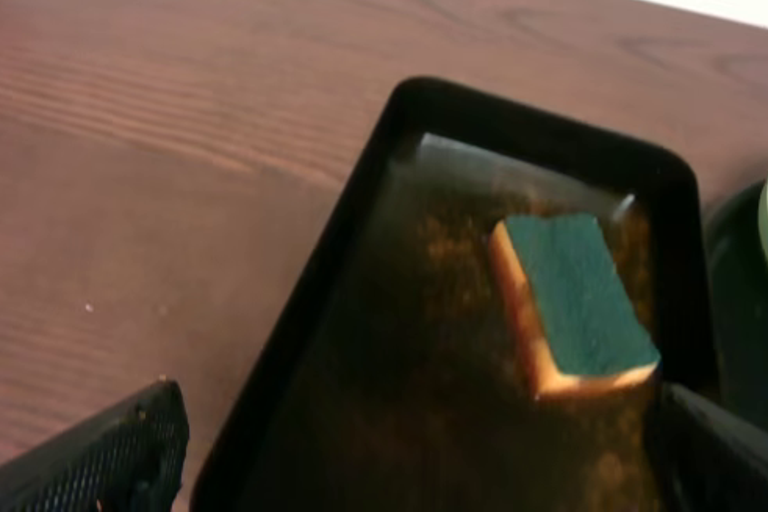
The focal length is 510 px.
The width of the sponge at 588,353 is 5.5 centimetres.
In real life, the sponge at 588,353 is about 8.7 centimetres long.
